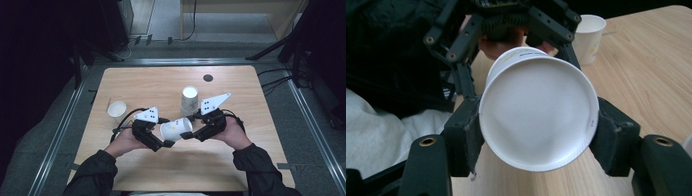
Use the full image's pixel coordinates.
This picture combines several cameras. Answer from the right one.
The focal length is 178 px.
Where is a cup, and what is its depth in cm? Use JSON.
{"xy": [538, 118], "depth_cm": 8.1}
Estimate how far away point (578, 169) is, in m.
0.234
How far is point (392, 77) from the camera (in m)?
0.328
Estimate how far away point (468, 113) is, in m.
0.076
